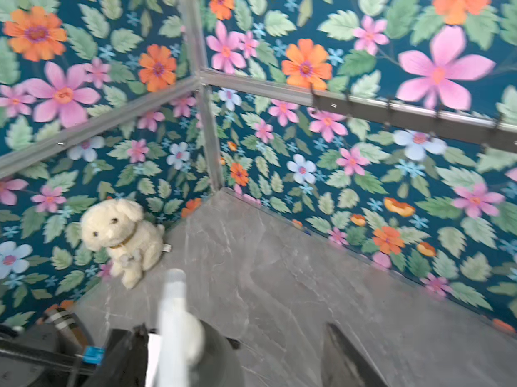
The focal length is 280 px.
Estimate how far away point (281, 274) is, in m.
0.75
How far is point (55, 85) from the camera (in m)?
0.60
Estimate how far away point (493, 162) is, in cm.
48.1
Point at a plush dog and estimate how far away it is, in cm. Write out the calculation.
Location: (114, 227)
Edges: (91, 206), (153, 265)
Size in the image = √((153 − 91)² + (265 − 206)²) = 86 px
Real size ≈ 23.0 cm
Distance from the camera = focal length × real size / size in the image = 280 × 23.0 / 86 = 74.9 cm
